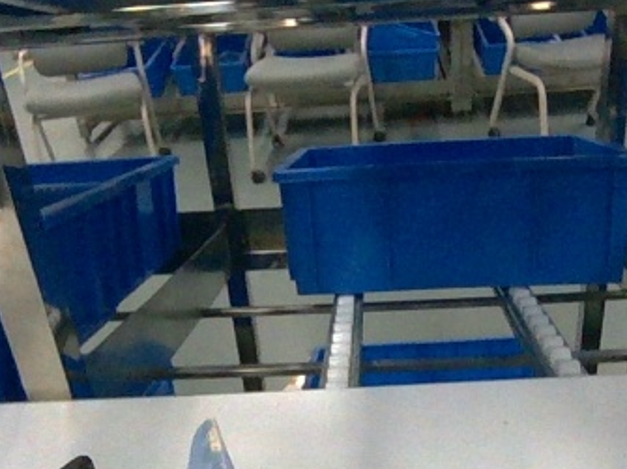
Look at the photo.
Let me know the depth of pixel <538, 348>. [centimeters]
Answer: About 80.6cm
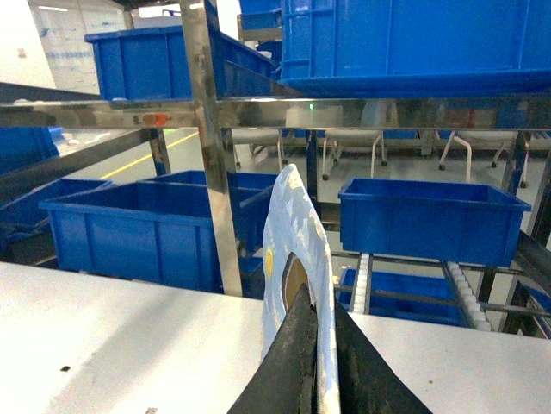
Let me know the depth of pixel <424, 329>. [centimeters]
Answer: About 54.0cm
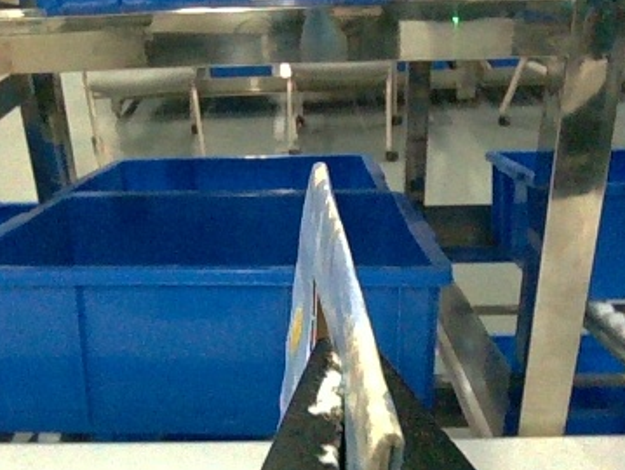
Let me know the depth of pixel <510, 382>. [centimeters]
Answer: About 59.4cm
